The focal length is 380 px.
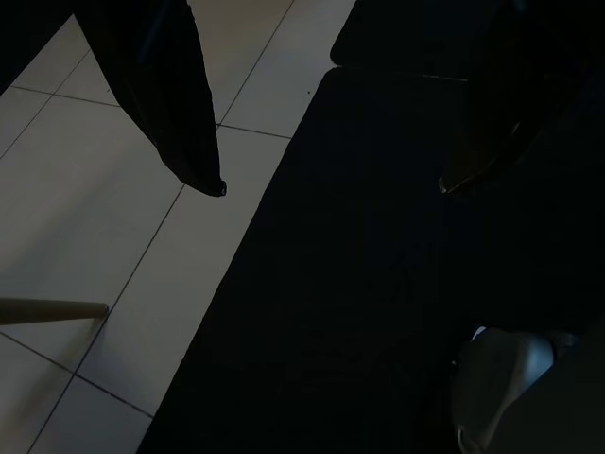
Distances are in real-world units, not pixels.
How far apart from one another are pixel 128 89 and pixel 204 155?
27 millimetres

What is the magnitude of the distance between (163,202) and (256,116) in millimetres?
255

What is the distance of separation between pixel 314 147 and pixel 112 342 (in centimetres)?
48.4

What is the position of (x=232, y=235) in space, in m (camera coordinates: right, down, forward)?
(-0.126, 0.005, 0.646)

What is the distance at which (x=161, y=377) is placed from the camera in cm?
56.3

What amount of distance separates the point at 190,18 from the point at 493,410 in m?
0.260

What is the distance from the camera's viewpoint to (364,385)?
492mm

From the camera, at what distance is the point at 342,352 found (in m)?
0.516

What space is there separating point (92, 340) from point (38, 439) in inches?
6.16

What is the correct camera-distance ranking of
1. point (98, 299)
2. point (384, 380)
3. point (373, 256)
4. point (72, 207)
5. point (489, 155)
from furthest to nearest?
point (72, 207) > point (98, 299) > point (373, 256) > point (384, 380) > point (489, 155)

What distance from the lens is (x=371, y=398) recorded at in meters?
0.482

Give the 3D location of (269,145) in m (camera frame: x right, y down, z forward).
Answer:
(-0.068, -0.169, 0.719)

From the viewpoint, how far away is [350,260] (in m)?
0.573

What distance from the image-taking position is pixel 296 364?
20.62 inches

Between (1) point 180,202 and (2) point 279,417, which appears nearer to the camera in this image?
(2) point 279,417

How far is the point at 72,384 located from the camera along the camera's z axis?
0.591 m

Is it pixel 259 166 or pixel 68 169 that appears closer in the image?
pixel 259 166

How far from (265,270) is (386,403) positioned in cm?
26.2

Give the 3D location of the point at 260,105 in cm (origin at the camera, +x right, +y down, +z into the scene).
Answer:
(-9.2, -26.4, 77.2)

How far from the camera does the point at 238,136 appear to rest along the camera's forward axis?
748 mm

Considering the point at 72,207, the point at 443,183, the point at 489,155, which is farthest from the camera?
the point at 72,207

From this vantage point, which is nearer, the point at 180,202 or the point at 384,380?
the point at 384,380

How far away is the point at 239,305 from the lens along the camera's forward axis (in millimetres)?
583
